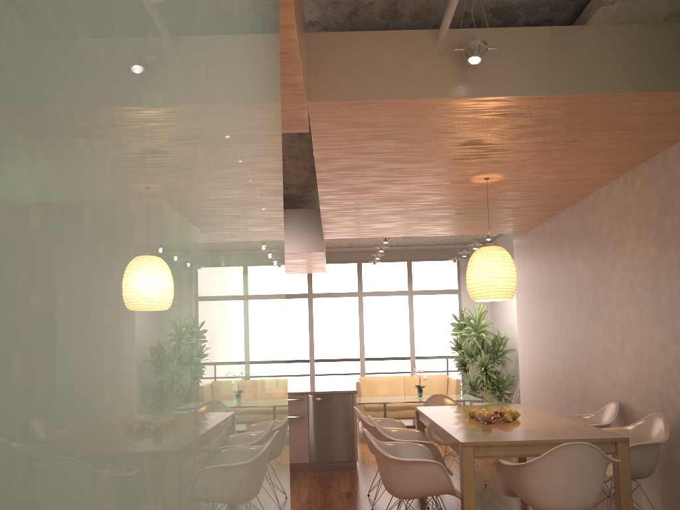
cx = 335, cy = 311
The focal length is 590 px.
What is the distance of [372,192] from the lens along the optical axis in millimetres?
5290

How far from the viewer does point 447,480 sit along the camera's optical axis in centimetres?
364

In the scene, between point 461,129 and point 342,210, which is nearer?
point 461,129

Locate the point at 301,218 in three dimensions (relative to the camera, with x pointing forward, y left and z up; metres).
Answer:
(7.56, 0.45, 1.21)

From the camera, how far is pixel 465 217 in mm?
6477

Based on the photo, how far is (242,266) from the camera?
732mm

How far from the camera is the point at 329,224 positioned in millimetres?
6629

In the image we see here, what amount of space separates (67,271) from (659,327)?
4.95 metres

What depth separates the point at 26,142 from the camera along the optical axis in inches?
8.7

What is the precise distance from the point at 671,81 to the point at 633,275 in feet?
6.25

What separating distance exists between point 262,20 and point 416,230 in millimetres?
6195

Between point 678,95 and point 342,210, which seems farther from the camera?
point 342,210

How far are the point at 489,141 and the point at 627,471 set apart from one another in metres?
2.30

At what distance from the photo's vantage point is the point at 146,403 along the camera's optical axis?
35 centimetres

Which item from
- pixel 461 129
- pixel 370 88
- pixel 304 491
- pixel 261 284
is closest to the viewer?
pixel 261 284

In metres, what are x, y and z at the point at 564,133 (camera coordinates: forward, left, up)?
(3.92, -1.53, 1.19)

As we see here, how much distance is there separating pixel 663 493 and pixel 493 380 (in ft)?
19.0

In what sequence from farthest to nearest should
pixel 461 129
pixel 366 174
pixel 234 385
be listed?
pixel 366 174
pixel 461 129
pixel 234 385

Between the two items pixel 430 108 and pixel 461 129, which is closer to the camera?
pixel 430 108

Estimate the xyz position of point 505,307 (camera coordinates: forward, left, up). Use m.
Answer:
(10.94, -3.16, 0.08)

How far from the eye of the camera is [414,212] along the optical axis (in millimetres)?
6174

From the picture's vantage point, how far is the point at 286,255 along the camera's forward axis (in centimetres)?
769

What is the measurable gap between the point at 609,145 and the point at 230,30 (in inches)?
164
